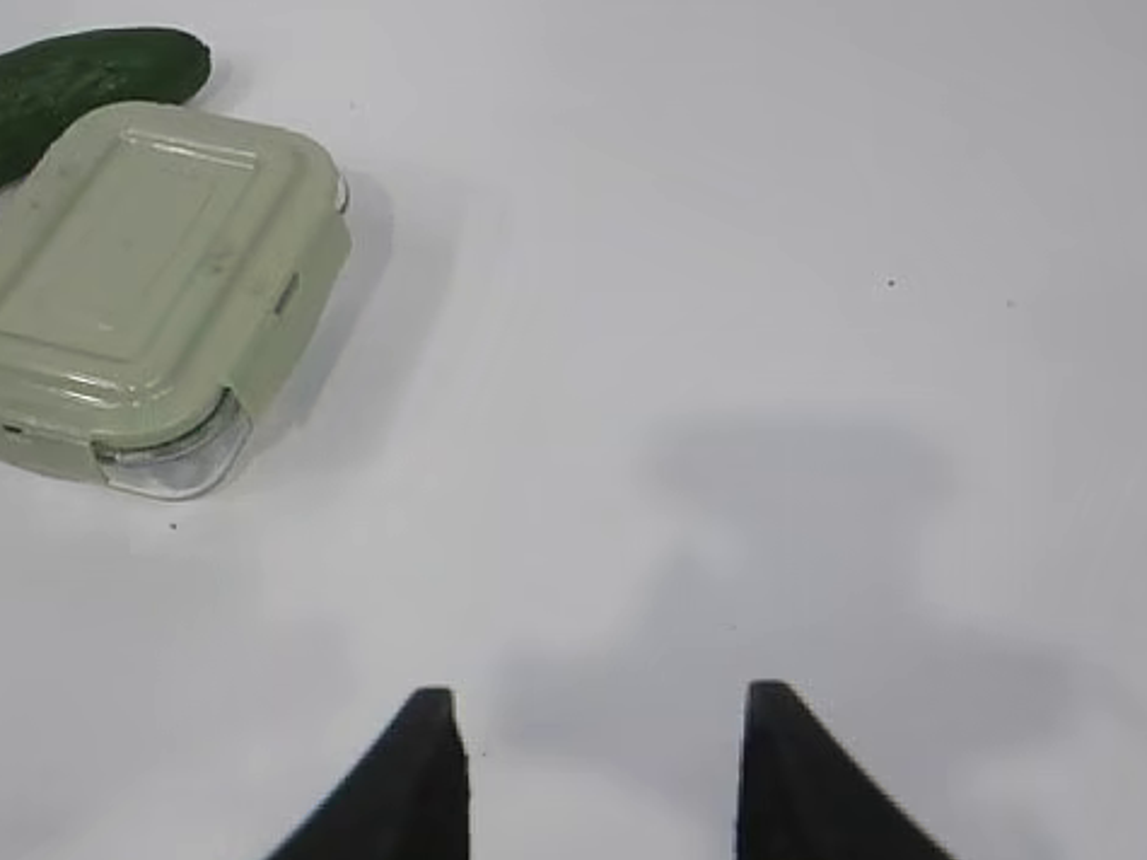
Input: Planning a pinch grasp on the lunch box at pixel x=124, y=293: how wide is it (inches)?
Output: 4.2 inches or so.
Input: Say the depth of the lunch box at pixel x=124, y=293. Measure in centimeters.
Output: 36.9 centimeters from the camera.
